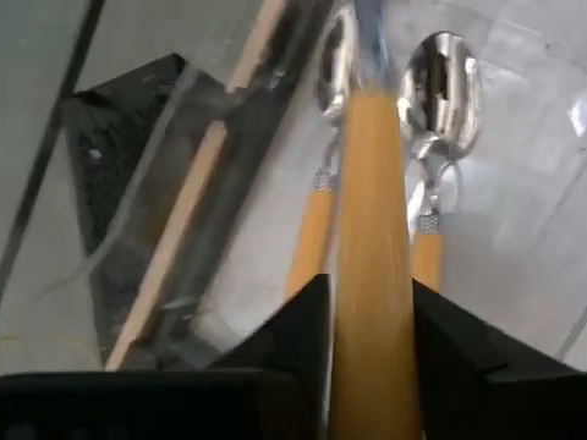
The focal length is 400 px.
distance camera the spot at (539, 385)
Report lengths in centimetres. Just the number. 4.3
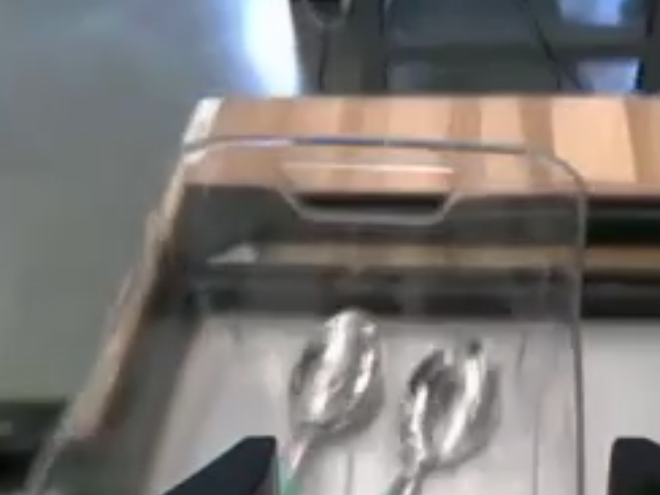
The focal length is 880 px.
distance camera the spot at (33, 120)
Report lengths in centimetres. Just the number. 190.6
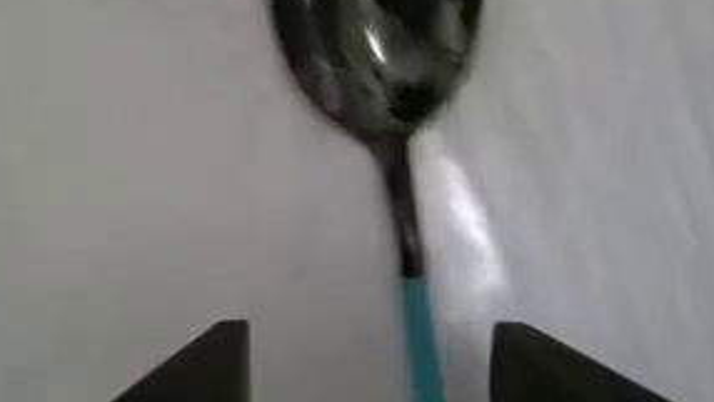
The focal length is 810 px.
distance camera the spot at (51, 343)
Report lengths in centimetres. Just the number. 12.8
